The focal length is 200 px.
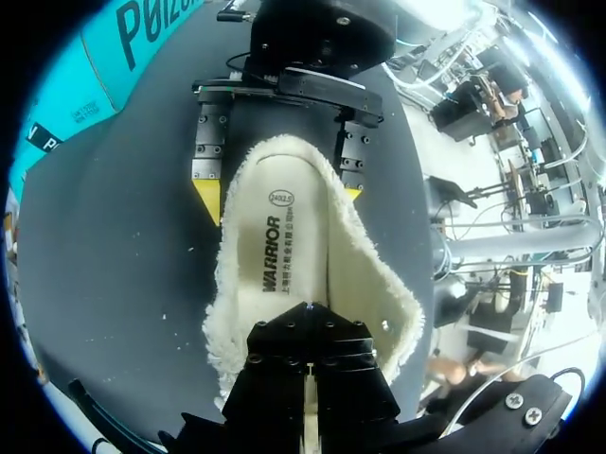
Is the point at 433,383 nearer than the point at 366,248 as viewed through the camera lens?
No

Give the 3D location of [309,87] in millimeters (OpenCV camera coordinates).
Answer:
(0, -91, 101)

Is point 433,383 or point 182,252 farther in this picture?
point 433,383

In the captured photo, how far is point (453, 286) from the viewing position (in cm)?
80.5

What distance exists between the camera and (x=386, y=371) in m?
0.068

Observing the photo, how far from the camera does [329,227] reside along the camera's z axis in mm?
136

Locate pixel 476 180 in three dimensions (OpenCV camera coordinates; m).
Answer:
(2.026, -0.638, 1.717)

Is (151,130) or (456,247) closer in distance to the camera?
(151,130)

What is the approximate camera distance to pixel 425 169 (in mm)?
1318

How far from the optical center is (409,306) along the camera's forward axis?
0.070m

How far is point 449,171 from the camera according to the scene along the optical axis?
1.465m

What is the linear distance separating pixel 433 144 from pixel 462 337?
1.858 meters

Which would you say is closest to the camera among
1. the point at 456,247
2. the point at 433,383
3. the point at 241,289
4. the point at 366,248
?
the point at 366,248

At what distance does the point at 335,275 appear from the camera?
0.128 metres

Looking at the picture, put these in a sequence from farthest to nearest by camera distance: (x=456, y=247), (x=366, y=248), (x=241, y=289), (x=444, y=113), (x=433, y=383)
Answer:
(x=444, y=113) → (x=433, y=383) → (x=456, y=247) → (x=241, y=289) → (x=366, y=248)

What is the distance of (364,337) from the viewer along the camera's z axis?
0.071 meters

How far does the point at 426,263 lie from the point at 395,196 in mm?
91

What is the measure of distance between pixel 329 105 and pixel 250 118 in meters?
0.086

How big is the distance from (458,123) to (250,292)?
215.7 centimetres

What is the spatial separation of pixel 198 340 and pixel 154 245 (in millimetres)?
84

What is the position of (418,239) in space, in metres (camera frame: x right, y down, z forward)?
(0.127, 0.008, 0.209)

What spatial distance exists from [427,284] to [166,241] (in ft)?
0.903

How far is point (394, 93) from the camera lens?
0.796 feet
